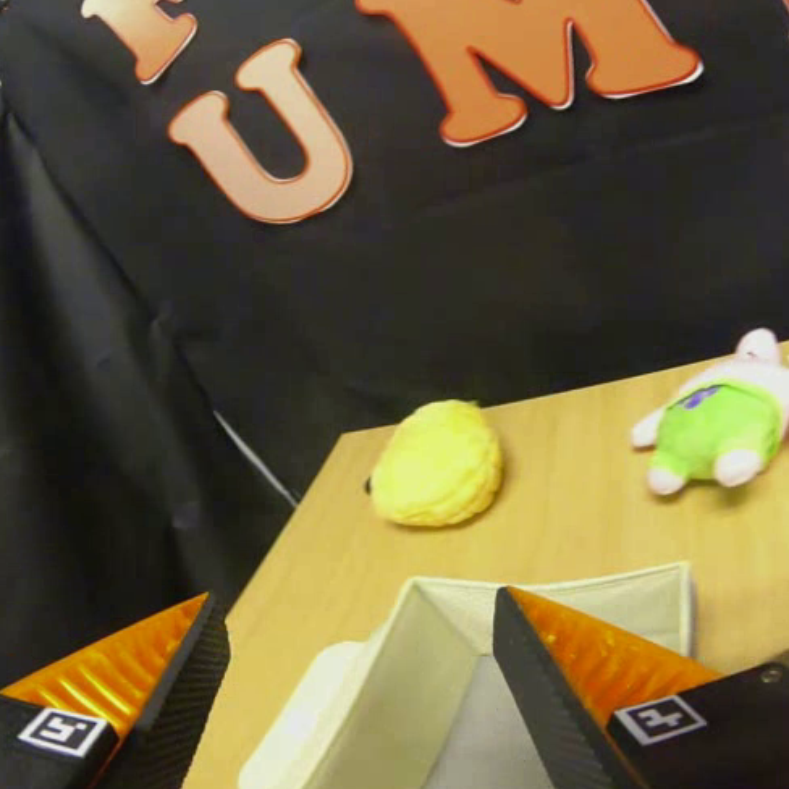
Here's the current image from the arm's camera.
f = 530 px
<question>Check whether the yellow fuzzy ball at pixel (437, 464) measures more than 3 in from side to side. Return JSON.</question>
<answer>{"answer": true}</answer>
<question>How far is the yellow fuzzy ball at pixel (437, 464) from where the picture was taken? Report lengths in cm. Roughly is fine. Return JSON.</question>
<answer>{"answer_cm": 55}</answer>
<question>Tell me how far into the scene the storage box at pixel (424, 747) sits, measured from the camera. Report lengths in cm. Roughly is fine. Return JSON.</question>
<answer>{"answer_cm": 30}</answer>
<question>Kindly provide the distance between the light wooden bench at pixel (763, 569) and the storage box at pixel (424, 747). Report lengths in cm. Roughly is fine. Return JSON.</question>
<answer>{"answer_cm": 32}</answer>
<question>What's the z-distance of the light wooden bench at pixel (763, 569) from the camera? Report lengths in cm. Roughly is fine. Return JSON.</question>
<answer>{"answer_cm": 32}</answer>
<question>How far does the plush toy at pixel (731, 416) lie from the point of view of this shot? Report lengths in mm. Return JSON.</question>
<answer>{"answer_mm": 361}</answer>
